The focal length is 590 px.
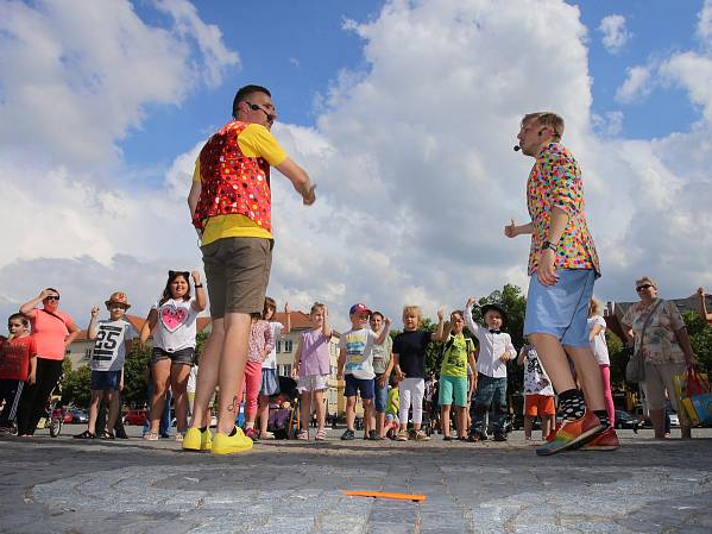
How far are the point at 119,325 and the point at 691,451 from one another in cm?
686

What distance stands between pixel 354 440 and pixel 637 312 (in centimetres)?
438

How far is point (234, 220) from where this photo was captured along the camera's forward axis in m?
4.04

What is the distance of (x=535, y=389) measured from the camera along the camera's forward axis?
8827 mm

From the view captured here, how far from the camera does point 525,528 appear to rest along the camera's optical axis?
5.82 ft

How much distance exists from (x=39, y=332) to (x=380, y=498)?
273 inches

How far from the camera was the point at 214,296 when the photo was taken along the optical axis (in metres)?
4.21

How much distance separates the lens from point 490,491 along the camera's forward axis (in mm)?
2381

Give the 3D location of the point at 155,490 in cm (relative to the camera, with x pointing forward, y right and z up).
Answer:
(229, -78, -87)

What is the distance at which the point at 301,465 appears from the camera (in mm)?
3282

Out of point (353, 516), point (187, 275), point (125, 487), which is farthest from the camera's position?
point (187, 275)

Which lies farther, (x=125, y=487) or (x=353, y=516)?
(x=125, y=487)

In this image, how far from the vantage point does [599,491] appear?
2.41 metres

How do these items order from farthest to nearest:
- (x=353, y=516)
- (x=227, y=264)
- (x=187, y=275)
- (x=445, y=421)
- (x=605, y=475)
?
1. (x=445, y=421)
2. (x=187, y=275)
3. (x=227, y=264)
4. (x=605, y=475)
5. (x=353, y=516)

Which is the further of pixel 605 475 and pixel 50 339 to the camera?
pixel 50 339

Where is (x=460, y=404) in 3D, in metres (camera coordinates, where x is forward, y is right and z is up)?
(8.90, 1.56, -2.06)

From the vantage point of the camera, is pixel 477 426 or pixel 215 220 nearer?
pixel 215 220

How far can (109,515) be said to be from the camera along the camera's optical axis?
186 centimetres

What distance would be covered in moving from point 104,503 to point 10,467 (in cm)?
131

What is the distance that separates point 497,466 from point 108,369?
610 cm

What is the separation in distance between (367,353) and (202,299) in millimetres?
3424

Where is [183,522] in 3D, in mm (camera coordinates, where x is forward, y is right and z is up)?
(1765, -516, -764)

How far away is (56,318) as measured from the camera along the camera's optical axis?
7935mm
